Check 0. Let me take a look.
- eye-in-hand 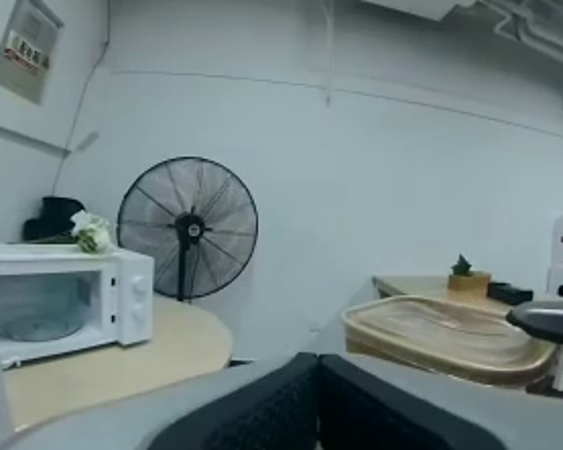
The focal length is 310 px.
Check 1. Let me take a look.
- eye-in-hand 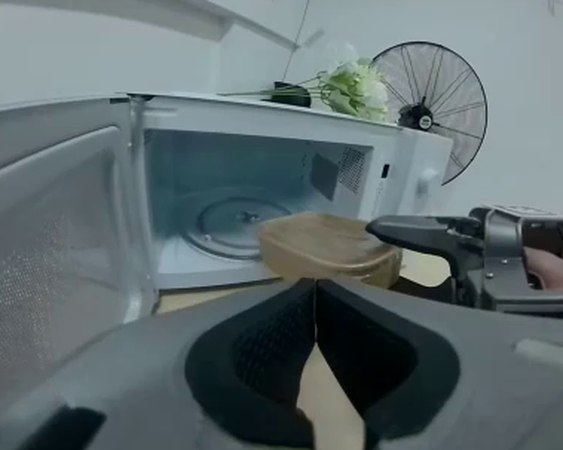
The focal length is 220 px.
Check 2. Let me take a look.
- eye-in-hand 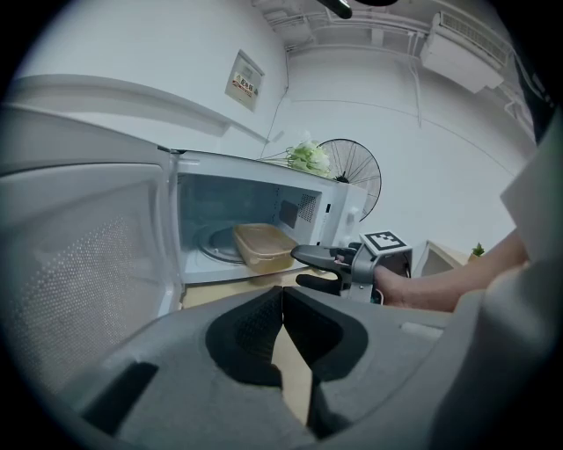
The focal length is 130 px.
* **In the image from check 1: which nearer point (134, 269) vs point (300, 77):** point (134, 269)
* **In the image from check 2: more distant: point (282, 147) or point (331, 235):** point (282, 147)
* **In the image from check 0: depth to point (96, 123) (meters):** 2.0
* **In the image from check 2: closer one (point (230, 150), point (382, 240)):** point (382, 240)
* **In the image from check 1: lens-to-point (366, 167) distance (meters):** 0.3
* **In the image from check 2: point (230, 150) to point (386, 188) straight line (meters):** 1.7
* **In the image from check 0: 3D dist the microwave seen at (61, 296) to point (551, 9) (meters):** 4.1
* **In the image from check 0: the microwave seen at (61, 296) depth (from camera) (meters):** 0.9
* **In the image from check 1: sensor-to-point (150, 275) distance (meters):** 0.3
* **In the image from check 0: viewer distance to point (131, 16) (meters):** 2.0
